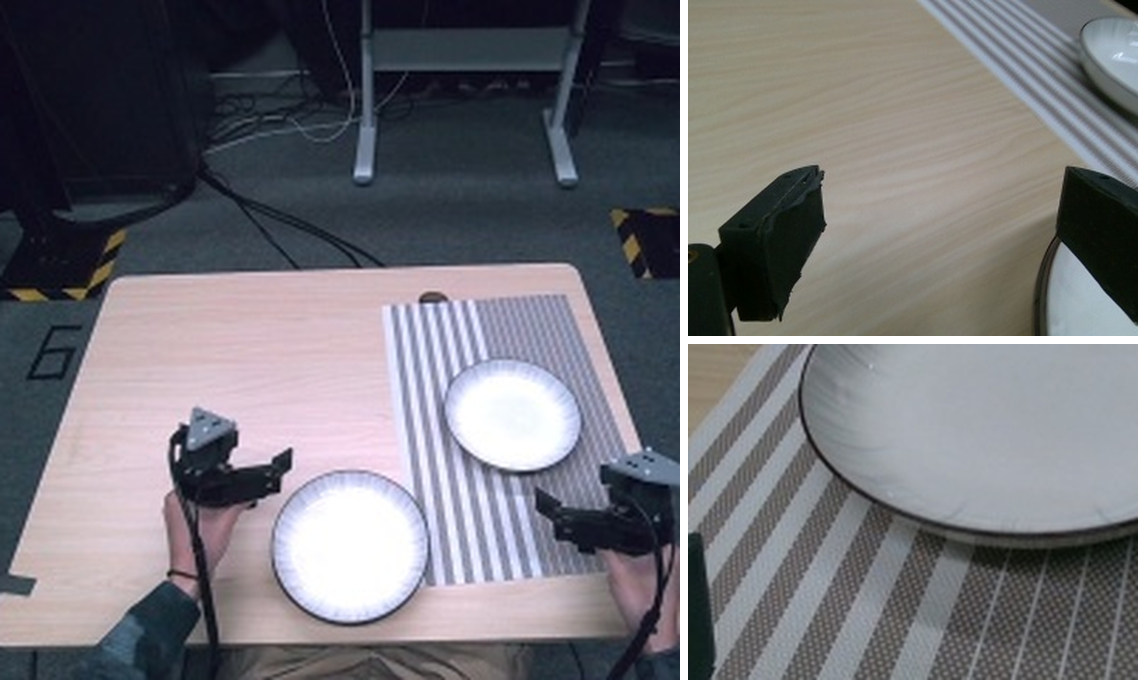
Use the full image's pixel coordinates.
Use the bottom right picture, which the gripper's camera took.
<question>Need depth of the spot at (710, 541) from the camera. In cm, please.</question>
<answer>Around 22.6 centimeters.</answer>
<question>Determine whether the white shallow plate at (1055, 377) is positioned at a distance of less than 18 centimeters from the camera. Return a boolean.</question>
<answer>false</answer>
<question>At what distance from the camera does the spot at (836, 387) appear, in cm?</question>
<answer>Close to 23.8 centimeters.</answer>
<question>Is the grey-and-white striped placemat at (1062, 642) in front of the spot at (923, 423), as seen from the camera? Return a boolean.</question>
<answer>true</answer>
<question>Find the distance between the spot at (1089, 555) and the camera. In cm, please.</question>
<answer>That's 18.9 centimeters.</answer>
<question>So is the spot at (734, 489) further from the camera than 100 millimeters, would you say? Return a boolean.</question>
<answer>true</answer>
